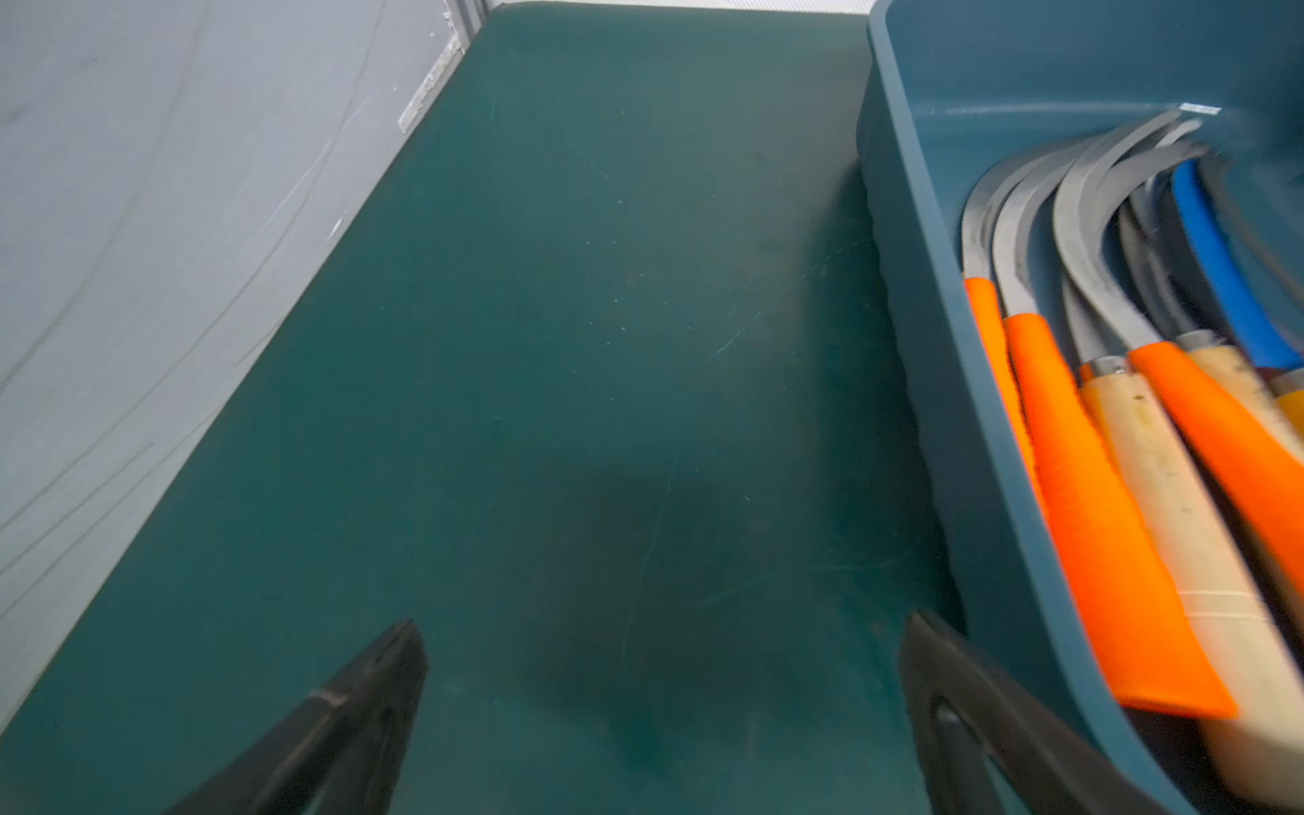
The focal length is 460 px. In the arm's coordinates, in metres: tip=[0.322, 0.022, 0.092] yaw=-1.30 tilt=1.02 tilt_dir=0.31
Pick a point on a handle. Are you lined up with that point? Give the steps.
Handle: pixel (1156, 666)
Going straight down, the gripper lands at: (664, 673)
Error right in the picture ≈ 0.146 m
Error up in the picture ≈ -0.001 m
Picture right, in the arm's axes = (cos(yaw), sin(yaw)) = (cos(-1.30), sin(-1.30)) = (0.267, -0.964)
Picture up, in the arm's axes = (-sin(yaw), cos(yaw)) = (0.964, 0.267)
Move = error right × picture right + error up × picture up = 0.146 × (0.267, -0.964) + (-0.001) × (0.964, 0.267) = (0.038, -0.141) m
Goal = tip + move = (0.322, 0.022) + (0.038, -0.141) = (0.360, -0.119) m
Distance to move = √(0.038² + (-0.141)²) = 0.146 m
Lined up (within 0.02 m)? 0.146 ≥ 0.02, so no
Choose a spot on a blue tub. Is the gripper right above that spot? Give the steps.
Blue tub: pixel (998, 77)
Going straight down, the gripper lands at: (664, 673)
Error right in the picture ≈ 0.208 m
Error up in the picture ≈ 0.287 m
Picture right, in the arm's axes = (cos(yaw), sin(yaw)) = (cos(-1.30), sin(-1.30)) = (0.267, -0.964)
Picture up, in the arm's axes = (-sin(yaw), cos(yaw)) = (0.964, 0.267)
Move = error right × picture right + error up × picture up = 0.208 × (0.267, -0.964) + 0.287 × (0.964, 0.267) = (0.332, -0.124) m
Goal = tip + move = (0.322, 0.022) + (0.332, -0.124) = (0.654, -0.102) m
Distance to move = √(0.332² + (-0.124)²) = 0.354 m
Lined up (within 0.02 m)? 0.354 ≥ 0.02, so no
